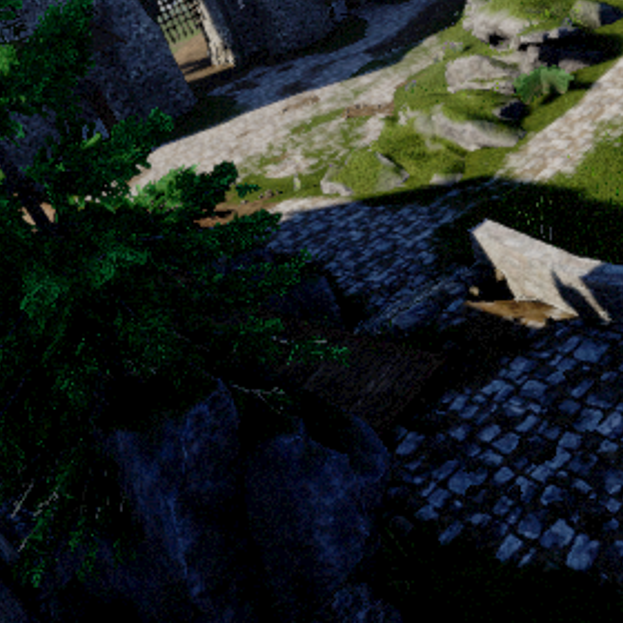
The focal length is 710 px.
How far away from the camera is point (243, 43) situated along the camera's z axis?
164 feet

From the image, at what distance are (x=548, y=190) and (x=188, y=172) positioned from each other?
11.5 metres

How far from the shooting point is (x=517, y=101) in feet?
70.8

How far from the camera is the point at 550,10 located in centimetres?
2413

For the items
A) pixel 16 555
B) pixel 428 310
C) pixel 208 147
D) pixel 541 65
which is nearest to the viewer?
pixel 16 555

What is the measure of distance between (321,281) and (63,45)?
8.31 metres

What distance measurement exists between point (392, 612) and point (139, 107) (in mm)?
40139

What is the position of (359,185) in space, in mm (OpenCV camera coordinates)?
(1541, -3806, 21486)

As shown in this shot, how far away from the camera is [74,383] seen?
6.80 metres

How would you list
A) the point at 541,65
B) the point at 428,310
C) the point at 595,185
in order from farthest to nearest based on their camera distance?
the point at 541,65
the point at 595,185
the point at 428,310

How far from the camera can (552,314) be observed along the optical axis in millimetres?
11103

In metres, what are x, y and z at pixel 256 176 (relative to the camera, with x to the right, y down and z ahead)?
(-2.17, -5.76, 30.74)

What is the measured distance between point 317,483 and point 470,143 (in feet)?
53.4

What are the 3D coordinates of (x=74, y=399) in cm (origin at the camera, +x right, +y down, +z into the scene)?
(-215, 81, 678)

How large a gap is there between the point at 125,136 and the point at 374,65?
3287cm

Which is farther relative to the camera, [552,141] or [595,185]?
[552,141]

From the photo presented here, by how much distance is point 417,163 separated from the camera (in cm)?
2132

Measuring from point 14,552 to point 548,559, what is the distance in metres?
6.70

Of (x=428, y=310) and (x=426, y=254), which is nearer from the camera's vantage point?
(x=428, y=310)

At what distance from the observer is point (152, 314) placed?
717cm

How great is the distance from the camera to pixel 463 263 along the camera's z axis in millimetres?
16483

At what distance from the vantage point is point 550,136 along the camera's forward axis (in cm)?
1961

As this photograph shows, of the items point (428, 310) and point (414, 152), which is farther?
point (414, 152)
